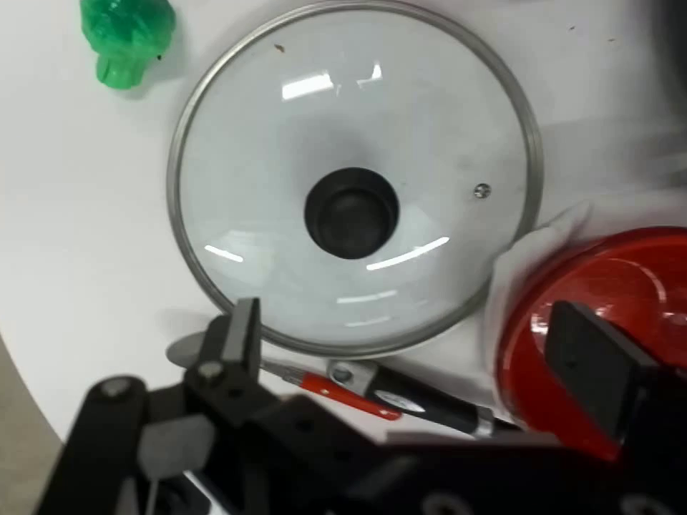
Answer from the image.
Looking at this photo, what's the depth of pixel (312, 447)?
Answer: 8.6 centimetres.
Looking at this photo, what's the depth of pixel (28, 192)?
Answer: 36.4 centimetres.
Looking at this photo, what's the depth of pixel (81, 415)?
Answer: 9.6 centimetres.
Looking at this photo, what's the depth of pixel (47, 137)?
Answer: 34.8 centimetres.
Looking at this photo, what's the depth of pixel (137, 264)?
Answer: 38.7 centimetres.
